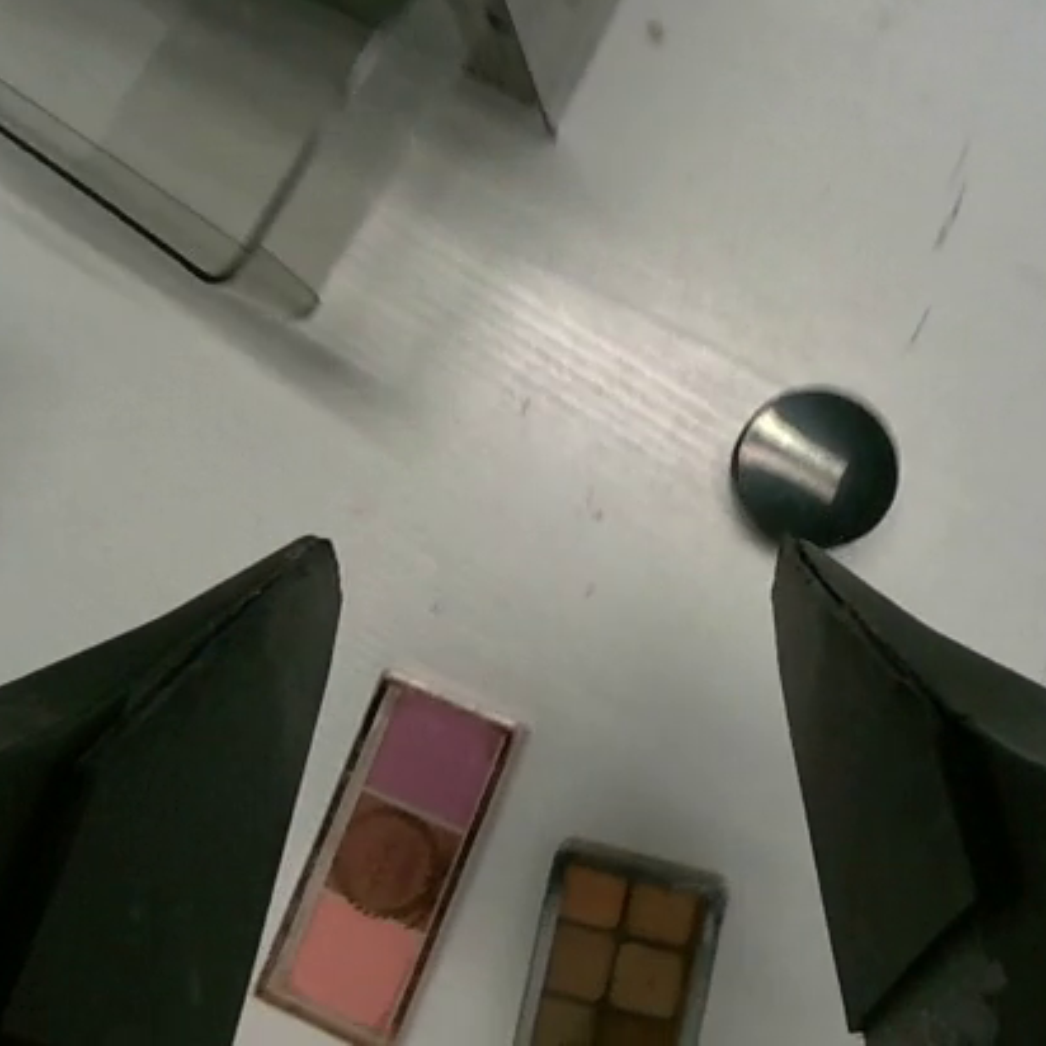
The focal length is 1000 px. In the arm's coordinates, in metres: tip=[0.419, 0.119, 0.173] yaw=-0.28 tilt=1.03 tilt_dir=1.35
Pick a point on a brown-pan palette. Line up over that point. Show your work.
Brown-pan palette: at (610, 945)
Going straight down, the gripper lands at: (621, 575)
Offset right in the image: about -0.002 m
Offset up in the image: about -0.109 m
Image right, in the arm's axes = (cos(yaw), sin(yaw)) = (cos(-0.28), sin(-0.28)) = (0.961, -0.276)
Image up, in the arm's axes = (-sin(yaw), cos(yaw)) = (0.276, 0.961)
Move = offset right * image right + offset up * image up = -0.002 * (0.961, -0.276) + (-0.109) * (0.276, 0.961) = (-0.032, -0.104) m
Goal = tip + move = (0.419, 0.119) + (-0.032, -0.104) = (0.387, 0.015) m
Length of the move = sqrt((-0.032)^2 + (-0.104)^2) = 0.109 m
Lined up to begin with (within 0.02 m)? 0.109 >= 0.02, so no
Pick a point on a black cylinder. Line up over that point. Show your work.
Black cylinder: at (816, 463)
Going straight down, the gripper lands at: (621, 575)
Offset right in the image: about 0.058 m
Offset up in the image: about 0.032 m
Image right, in the arm's axes = (cos(yaw), sin(yaw)) = (cos(-0.28), sin(-0.28)) = (0.961, -0.276)
Image up, in the arm's axes = (-sin(yaw), cos(yaw)) = (0.276, 0.961)
Move = offset right * image right + offset up * image up = 0.058 * (0.961, -0.276) + 0.032 * (0.276, 0.961) = (0.065, 0.015) m
Goal = tip + move = (0.419, 0.119) + (0.065, 0.015) = (0.484, 0.134) m
Length of the move = sqrt(0.065^2 + 0.015^2) = 0.067 m
Lined up to begin with (within 0.02 m)? 0.067 >= 0.02, so no
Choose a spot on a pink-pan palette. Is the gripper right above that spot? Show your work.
Pink-pan palette: at (394, 856)
Going straight down, the gripper lands at: (621, 575)
Offset right in the image: about -0.068 m
Offset up in the image: about -0.086 m
Image right, in the arm's axes = (cos(yaw), sin(yaw)) = (cos(-0.28), sin(-0.28)) = (0.961, -0.276)
Image up, in the arm's axes = (-sin(yaw), cos(yaw)) = (0.276, 0.961)
Move = offset right * image right + offset up * image up = -0.068 * (0.961, -0.276) + (-0.086) * (0.276, 0.961) = (-0.089, -0.064) m
Goal = tip + move = (0.419, 0.119) + (-0.089, -0.064) = (0.330, 0.055) m
Length of the move = sqrt((-0.089)^2 + (-0.064)^2) = 0.110 m
Lined up (within 0.02 m)? 0.110 >= 0.02, so no
